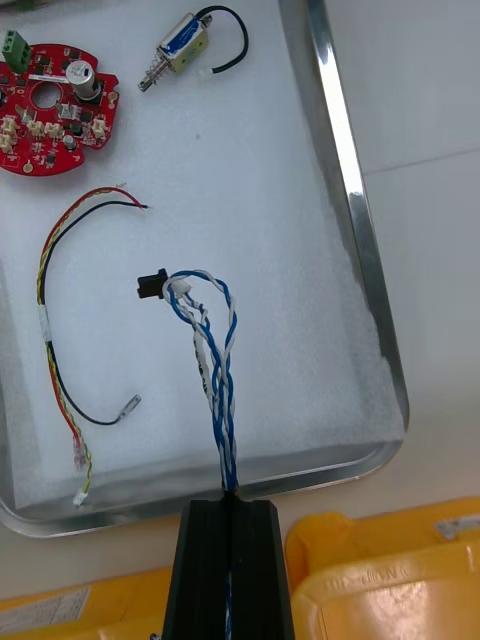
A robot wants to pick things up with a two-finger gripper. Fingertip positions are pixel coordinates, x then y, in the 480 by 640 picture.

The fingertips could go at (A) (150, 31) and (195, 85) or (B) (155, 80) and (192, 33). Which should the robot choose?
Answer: A

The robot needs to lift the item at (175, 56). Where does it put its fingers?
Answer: [[154, 34], [196, 77]]

